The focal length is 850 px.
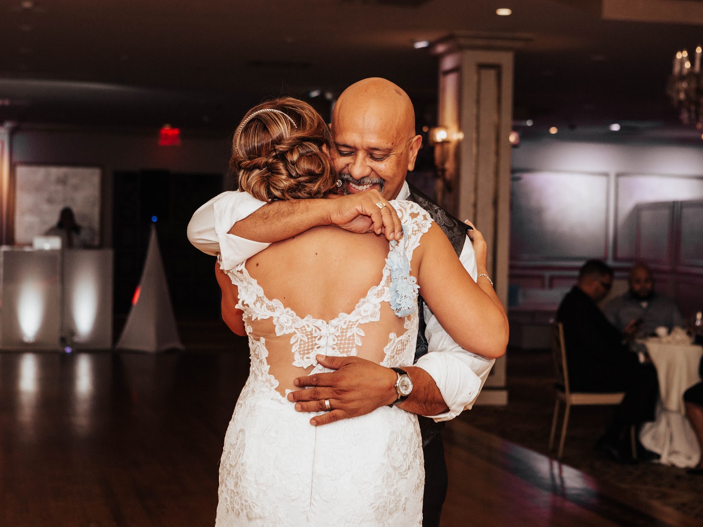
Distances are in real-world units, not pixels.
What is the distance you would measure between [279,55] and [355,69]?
1.00m

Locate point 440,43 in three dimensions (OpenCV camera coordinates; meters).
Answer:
(0.77, -1.90, 7.37)

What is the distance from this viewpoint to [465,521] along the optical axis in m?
4.07

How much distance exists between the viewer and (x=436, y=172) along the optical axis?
7.57 m

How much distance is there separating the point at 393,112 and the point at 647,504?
11.5ft

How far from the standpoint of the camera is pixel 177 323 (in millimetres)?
13622

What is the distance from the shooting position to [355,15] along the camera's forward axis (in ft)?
21.3

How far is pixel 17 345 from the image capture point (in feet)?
32.8

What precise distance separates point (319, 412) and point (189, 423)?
4.76 meters

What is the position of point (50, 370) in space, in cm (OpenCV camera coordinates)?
(-304, 108, 855)

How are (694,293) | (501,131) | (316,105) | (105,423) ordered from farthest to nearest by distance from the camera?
(694,293) → (316,105) → (501,131) → (105,423)

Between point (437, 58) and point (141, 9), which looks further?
point (437, 58)

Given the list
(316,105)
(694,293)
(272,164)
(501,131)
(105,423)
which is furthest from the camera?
(694,293)

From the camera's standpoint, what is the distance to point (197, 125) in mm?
14405

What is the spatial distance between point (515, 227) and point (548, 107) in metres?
3.33

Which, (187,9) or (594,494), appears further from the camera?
(187,9)

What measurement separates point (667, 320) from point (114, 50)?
18.1 feet

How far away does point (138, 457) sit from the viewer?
5.18 metres

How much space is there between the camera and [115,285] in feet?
49.5

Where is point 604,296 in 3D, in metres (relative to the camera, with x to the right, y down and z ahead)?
(1.81, 0.24, 6.11)

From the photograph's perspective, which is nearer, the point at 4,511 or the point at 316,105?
the point at 4,511

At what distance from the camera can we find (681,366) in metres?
5.66

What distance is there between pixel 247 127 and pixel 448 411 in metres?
0.71
